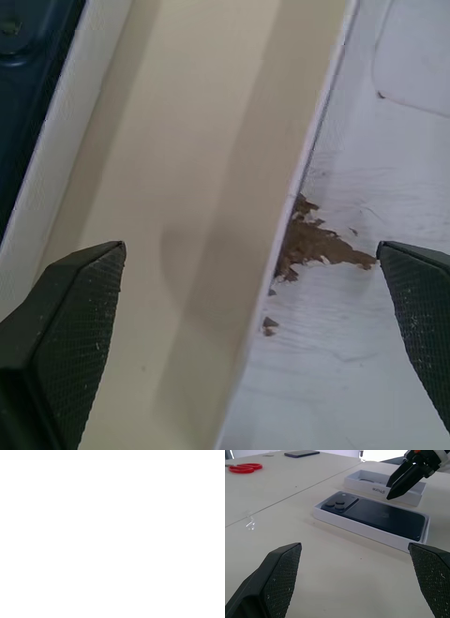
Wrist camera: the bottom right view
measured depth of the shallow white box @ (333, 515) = 9.8 in.
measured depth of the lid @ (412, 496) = 12.6 in.
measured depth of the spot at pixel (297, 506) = 12.1 in.
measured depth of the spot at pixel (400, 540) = 8.1 in.
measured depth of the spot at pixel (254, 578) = 2.4 in.
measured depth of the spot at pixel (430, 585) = 3.0 in.
